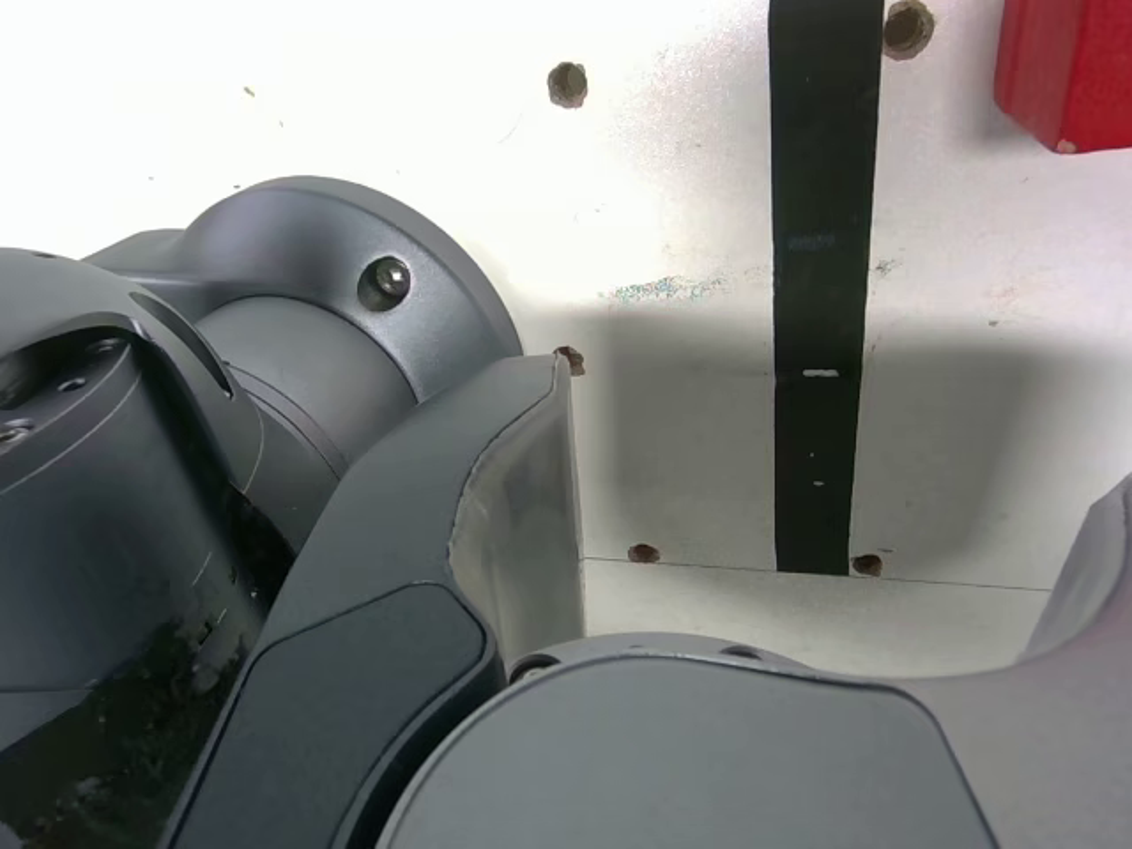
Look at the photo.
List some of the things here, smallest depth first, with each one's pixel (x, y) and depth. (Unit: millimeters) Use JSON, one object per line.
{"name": "red block", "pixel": [1063, 71], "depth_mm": 94}
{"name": "black tape strip", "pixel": [825, 55], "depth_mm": 129}

